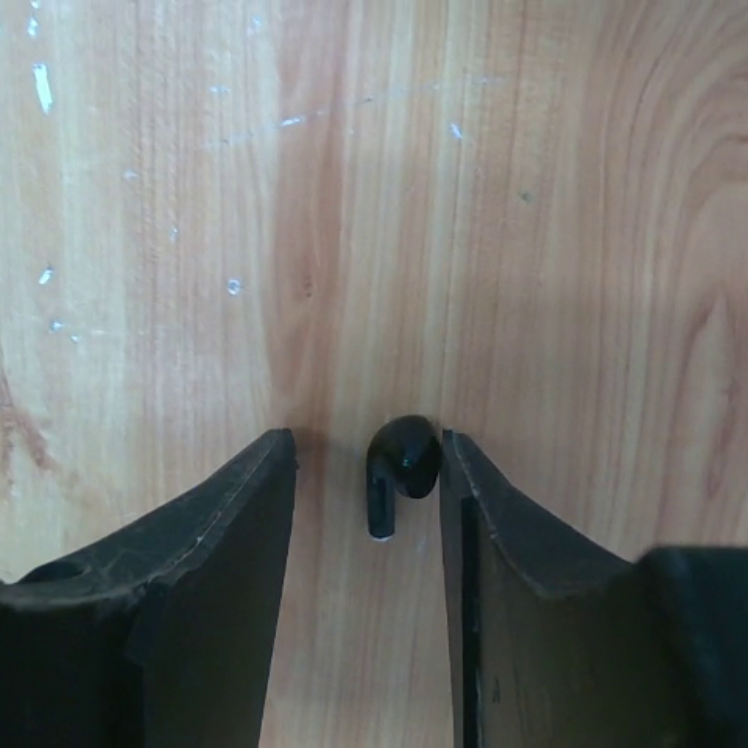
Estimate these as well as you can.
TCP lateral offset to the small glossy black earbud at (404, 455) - 0.010 metres to the right
